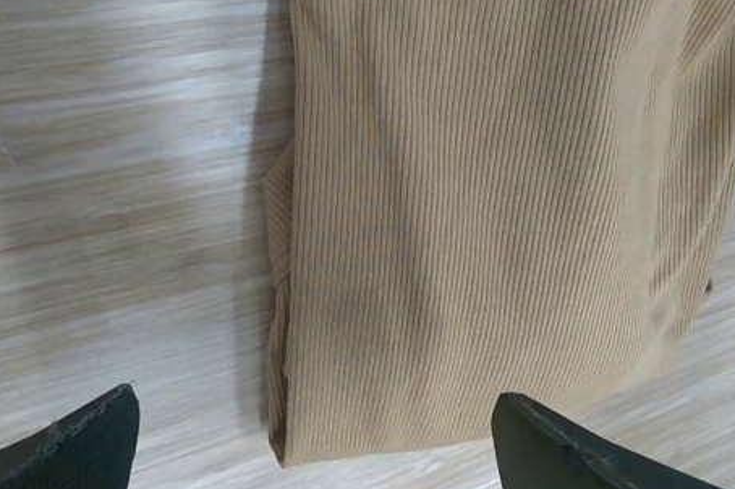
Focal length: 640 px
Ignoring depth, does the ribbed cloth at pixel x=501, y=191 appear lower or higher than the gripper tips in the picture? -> higher
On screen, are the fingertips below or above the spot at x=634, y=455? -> above
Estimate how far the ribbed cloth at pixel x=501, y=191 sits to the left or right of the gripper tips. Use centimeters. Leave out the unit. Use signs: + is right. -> +4.7
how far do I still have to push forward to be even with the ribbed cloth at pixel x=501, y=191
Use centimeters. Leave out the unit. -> 4.9
